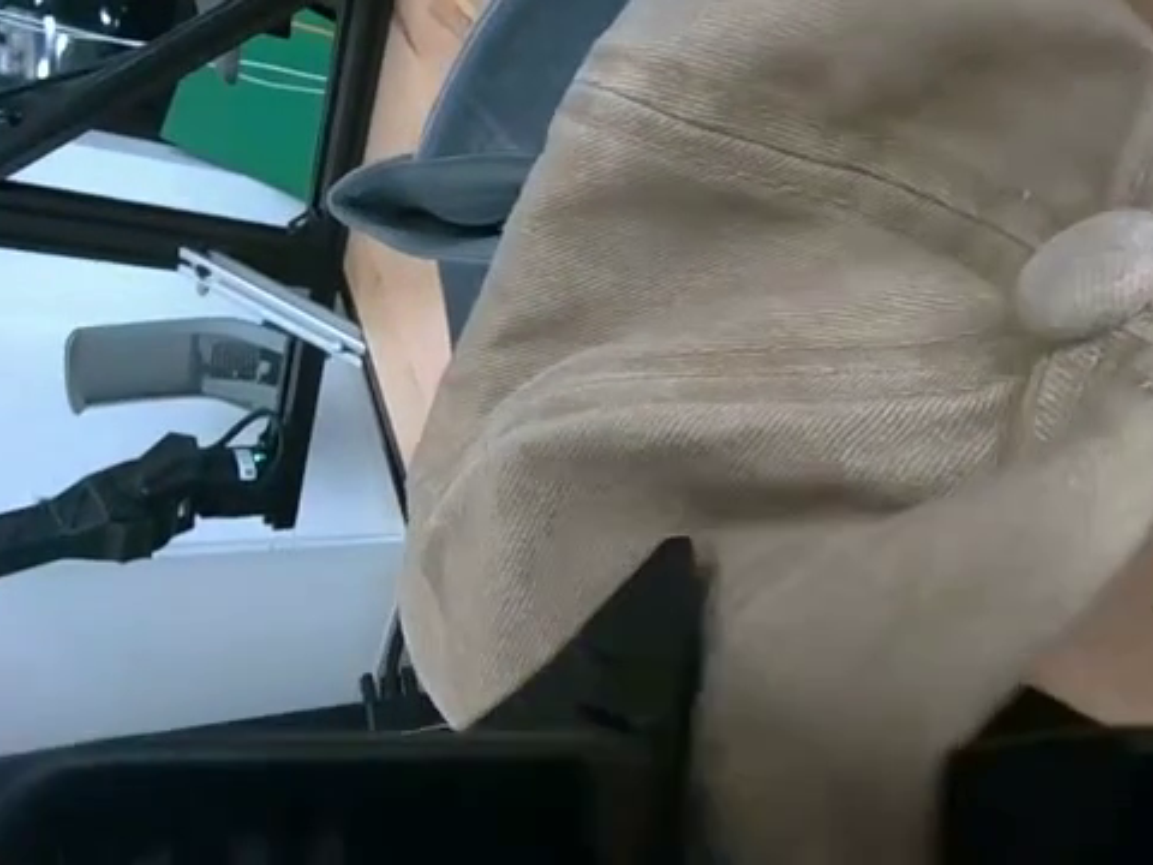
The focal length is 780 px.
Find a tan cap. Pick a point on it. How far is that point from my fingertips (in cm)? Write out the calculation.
Where the fingertips would meet: pixel (739, 567), depth ≈ 10.9 cm
Tan cap: pixel (844, 361), depth ≈ 9.8 cm
Ahead = object depth - fingertip depth = 9.8 - 10.9 = -1.1 cm
Right of the fingertips ≈ 1.2 cm
Down from the fingertips ≈ -2.8 cm
Distance = sqrt(ahead^2 + right^2 + down^2) = sqrt((-1.1)^2 + 1.2^2 + (-2.8)^2) = 3.2 cm
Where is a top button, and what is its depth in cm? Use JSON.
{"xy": [1096, 267], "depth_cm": 8.7}
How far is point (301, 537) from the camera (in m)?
2.974
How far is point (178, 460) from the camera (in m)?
0.685
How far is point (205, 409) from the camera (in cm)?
278.5
